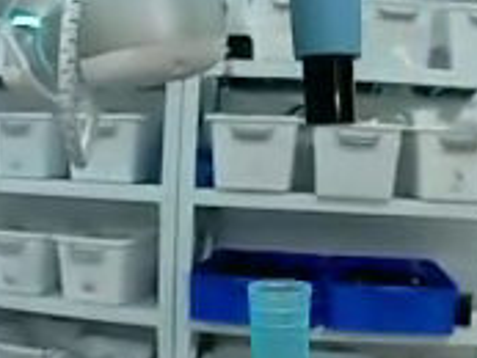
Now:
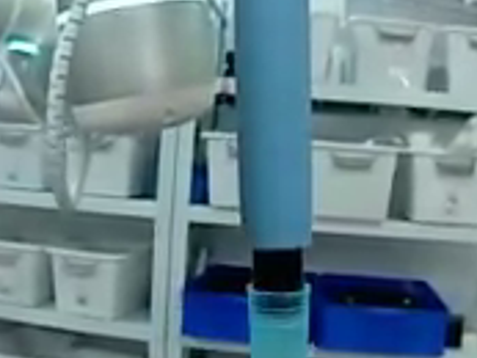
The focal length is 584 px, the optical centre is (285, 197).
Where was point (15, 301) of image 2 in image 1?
[21, 290]
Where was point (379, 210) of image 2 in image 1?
[384, 189]
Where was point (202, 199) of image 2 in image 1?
[207, 182]
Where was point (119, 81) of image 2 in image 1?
[131, 31]
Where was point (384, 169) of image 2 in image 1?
[389, 147]
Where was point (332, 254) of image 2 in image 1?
[338, 234]
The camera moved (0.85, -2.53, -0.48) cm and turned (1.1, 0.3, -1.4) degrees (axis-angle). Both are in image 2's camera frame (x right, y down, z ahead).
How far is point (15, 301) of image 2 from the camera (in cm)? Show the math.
Same point in image 1: (21, 290)
Lens distortion: too large to triangulate
Depth ≈ 193.4 cm
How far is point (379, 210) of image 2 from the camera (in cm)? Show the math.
Same point in image 1: (384, 189)
Lens distortion: small
Corrected for the turn = (384, 189) rotated by (-1.1, -0.3, 1.4) degrees = (381, 203)
Shift in y = 203 - 210 = -7 px, too small to triangulate
Depth ≈ 177.4 cm
